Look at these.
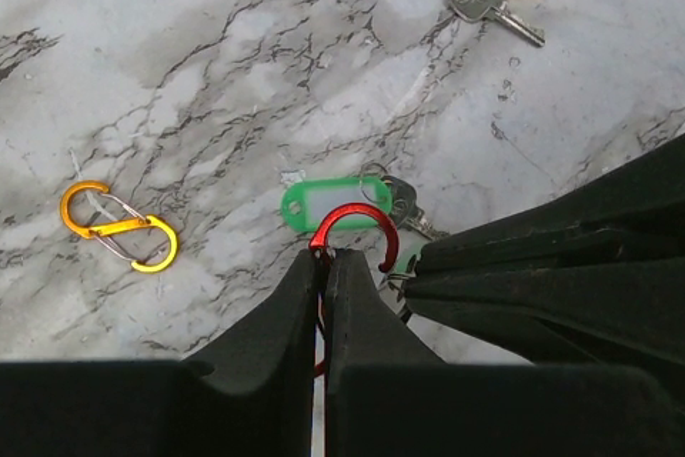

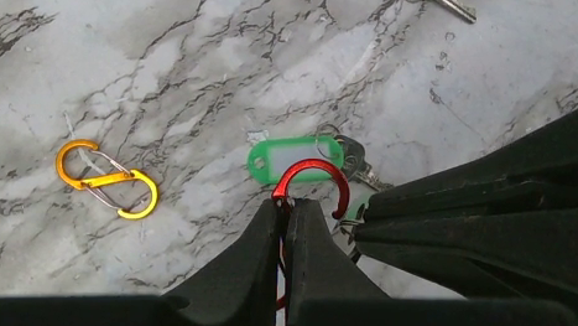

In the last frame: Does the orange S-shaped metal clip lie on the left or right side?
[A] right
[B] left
B
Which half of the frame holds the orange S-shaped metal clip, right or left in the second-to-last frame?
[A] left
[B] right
A
